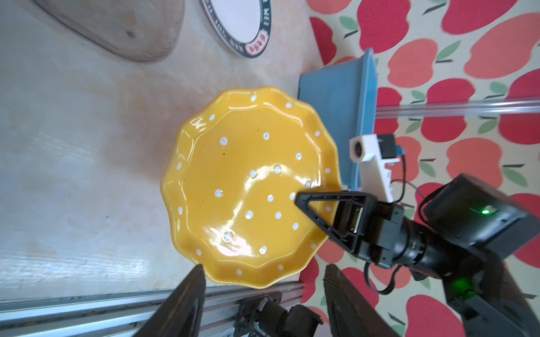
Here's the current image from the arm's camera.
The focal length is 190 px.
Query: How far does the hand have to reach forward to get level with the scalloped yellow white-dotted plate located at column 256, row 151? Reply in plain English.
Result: Projected onto the approach axis, the distance from the fingertips to the scalloped yellow white-dotted plate located at column 256, row 151 comes to 0.133 m.
